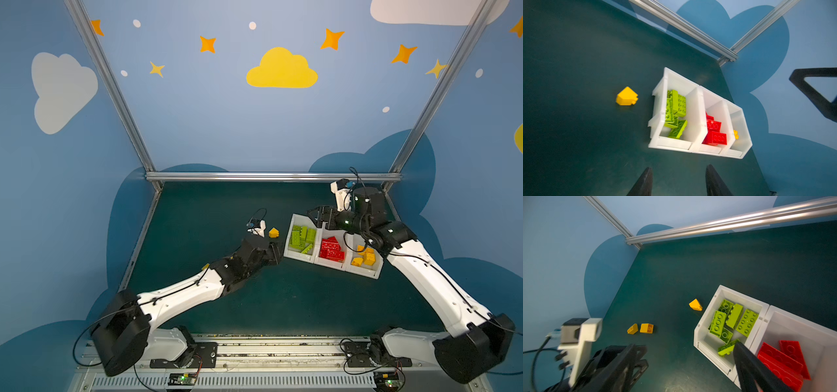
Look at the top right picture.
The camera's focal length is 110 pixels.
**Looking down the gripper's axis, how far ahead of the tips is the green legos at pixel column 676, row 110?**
20.3 cm

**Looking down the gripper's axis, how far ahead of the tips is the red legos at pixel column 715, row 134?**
18.5 cm

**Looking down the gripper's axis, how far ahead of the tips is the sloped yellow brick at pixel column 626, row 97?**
16.5 cm

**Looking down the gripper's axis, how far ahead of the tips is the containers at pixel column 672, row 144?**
13.2 cm

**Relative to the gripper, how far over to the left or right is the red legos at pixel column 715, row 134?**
11.0 cm right

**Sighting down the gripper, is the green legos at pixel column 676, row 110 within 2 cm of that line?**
No

